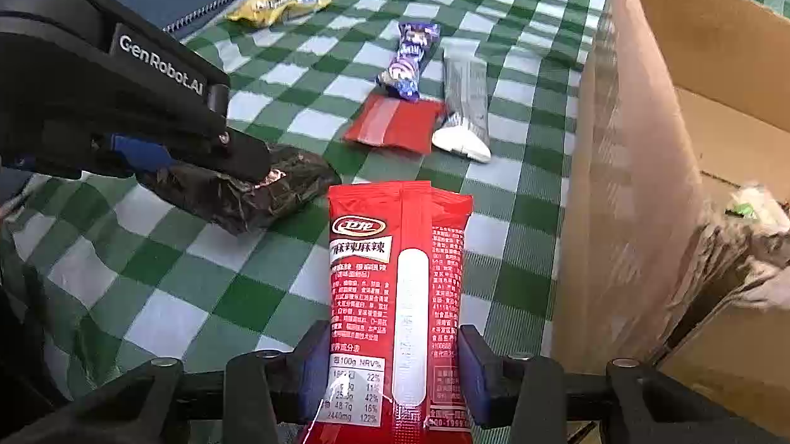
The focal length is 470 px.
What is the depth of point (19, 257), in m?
0.202
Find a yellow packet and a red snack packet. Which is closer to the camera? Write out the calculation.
Yellow packet: pixel (271, 8), depth ≈ 41.2 cm
Red snack packet: pixel (387, 123), depth ≈ 30.3 cm
Compare the depths: 30.3 < 41.2
Closer to the camera: red snack packet
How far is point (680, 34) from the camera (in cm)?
32.5
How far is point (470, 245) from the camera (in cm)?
25.2
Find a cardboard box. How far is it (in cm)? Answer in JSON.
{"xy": [703, 94], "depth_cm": 35.1}
